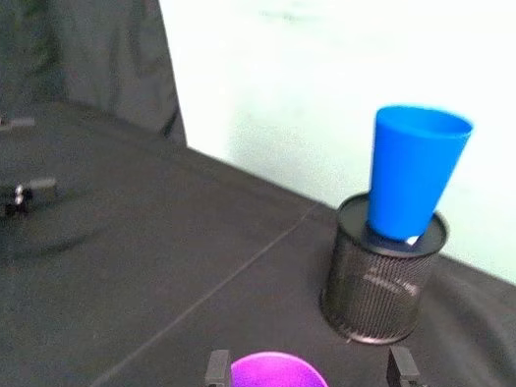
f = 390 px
est. length of the blue cup at pixel column 418, row 141: 0.092 m.
the blue cup at pixel column 418, row 141 width estimate: 0.050 m.
camera depth of the blue cup at pixel column 418, row 141: 0.231 m.
